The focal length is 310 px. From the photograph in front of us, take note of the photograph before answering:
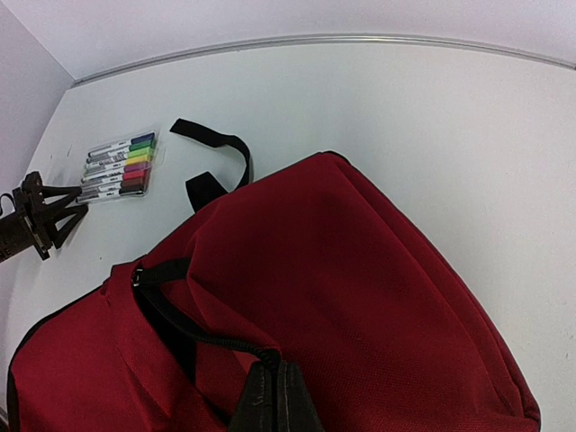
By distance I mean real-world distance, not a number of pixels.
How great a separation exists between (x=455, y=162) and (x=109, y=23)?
2.128 ft

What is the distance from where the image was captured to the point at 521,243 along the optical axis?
0.270 m

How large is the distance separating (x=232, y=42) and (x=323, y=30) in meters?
0.165

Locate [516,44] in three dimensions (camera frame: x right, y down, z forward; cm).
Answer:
(40.6, -29.8, 37.1)

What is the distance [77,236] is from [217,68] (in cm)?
34.9

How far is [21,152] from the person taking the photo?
51.5 centimetres

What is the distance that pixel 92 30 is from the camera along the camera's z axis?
48.0 centimetres

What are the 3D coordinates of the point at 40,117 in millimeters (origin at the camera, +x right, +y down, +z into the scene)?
(-568, -234, 554)

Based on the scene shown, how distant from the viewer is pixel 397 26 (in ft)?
1.370

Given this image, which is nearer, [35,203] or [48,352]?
[48,352]

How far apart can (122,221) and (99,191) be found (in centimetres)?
8.1

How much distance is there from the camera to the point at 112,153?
0.446 m

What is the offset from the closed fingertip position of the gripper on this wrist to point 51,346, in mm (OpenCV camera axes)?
(-202, 61, 108)

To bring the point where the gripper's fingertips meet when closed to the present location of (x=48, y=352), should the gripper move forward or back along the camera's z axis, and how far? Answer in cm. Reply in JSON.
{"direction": "forward", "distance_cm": 10.6}

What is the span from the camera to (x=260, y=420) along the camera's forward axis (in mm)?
62

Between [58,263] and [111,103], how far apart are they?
0.314m

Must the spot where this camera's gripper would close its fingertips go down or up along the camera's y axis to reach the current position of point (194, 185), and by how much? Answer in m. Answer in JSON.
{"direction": "up", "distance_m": 0.089}

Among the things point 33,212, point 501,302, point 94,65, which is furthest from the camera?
point 94,65

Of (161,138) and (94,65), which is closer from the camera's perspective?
(161,138)

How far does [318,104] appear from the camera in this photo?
1.283 feet

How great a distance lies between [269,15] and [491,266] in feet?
1.604

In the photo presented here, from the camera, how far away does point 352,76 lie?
15.68 inches

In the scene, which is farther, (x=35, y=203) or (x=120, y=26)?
(x=120, y=26)

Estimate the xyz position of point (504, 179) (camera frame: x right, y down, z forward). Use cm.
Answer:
(26.2, -4.4, 29.9)

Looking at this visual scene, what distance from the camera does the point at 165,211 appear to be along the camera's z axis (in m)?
0.382

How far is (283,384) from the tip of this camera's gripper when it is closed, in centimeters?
1.8

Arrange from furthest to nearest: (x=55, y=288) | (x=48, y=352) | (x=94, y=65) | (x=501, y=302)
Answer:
1. (x=94, y=65)
2. (x=55, y=288)
3. (x=501, y=302)
4. (x=48, y=352)
